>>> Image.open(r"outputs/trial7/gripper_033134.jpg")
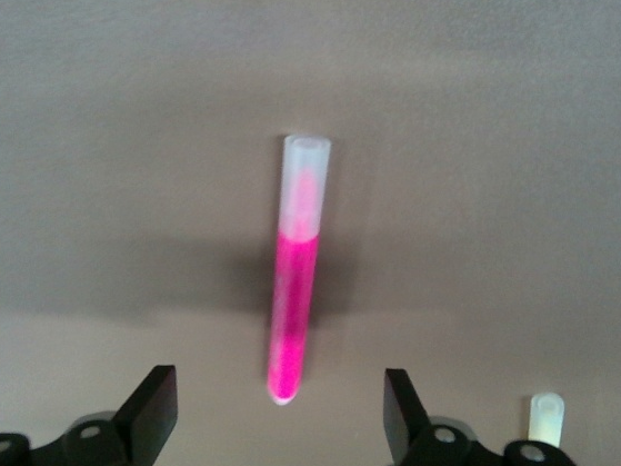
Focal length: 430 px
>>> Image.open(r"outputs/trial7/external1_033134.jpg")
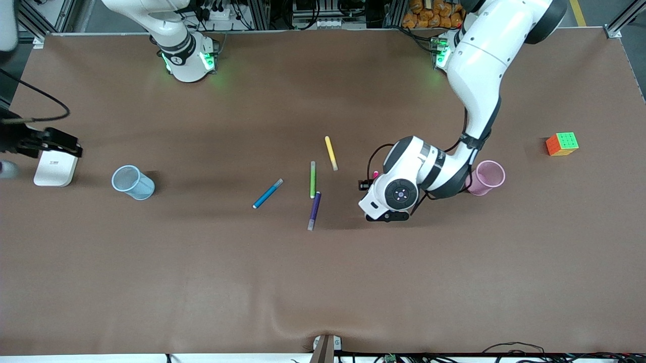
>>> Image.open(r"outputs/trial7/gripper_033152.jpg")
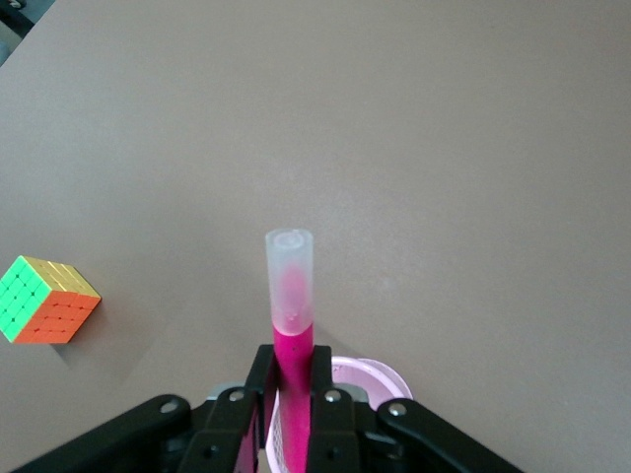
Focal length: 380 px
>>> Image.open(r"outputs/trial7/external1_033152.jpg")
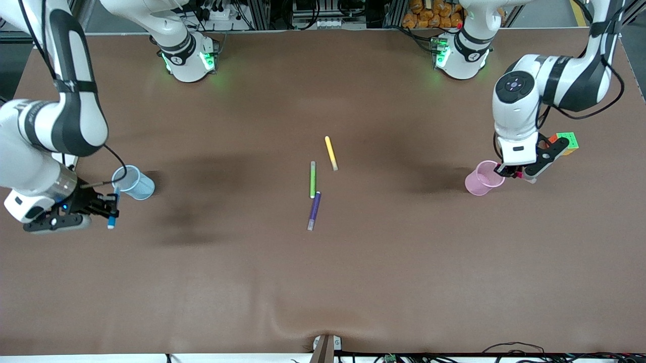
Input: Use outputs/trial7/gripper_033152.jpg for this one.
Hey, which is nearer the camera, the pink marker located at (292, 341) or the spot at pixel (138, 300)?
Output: The pink marker located at (292, 341).
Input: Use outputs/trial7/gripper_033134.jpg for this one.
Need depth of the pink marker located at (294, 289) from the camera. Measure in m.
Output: 0.175 m.
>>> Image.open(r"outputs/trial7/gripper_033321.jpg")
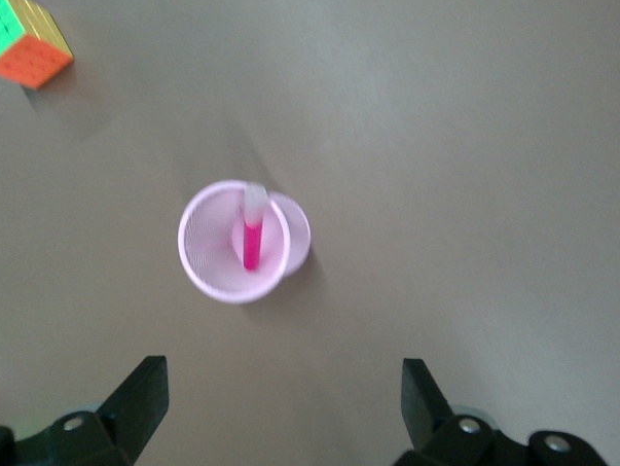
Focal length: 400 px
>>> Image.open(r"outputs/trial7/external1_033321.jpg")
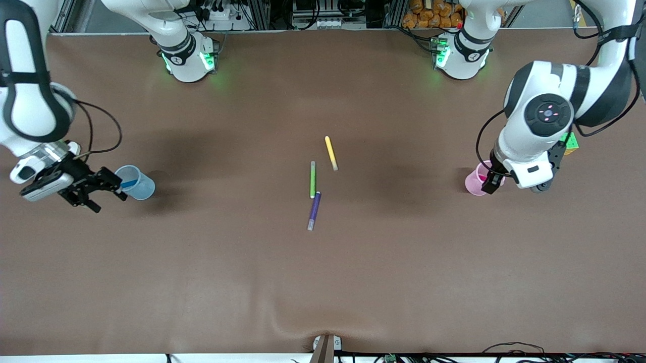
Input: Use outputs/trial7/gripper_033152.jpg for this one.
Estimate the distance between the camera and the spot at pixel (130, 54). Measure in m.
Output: 0.482 m.
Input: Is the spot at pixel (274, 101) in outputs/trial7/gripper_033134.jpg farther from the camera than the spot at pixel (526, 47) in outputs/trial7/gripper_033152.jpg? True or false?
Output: False.
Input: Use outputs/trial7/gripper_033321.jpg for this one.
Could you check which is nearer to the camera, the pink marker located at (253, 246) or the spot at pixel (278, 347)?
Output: The pink marker located at (253, 246).
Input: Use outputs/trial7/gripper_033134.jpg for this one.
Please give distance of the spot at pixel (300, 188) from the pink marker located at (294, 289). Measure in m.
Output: 0.045 m.
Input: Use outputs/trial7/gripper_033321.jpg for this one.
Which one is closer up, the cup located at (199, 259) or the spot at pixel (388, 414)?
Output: The cup located at (199, 259).
